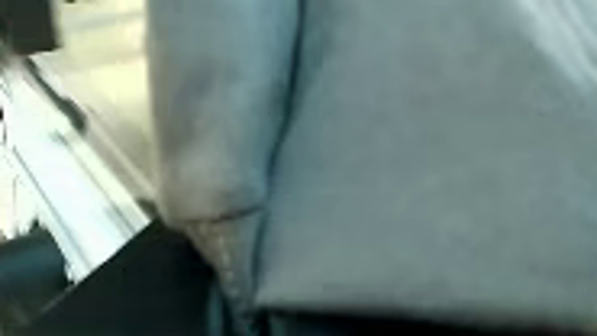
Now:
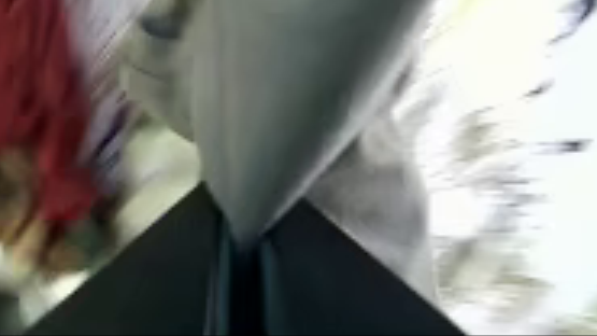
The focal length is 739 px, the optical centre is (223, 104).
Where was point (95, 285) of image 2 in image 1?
on the gripper
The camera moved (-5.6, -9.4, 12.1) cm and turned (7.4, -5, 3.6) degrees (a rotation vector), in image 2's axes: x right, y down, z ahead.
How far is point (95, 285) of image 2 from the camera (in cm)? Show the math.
Same point in image 1: it moves with the camera, so can't triangulate
Depth: about 11.1 cm
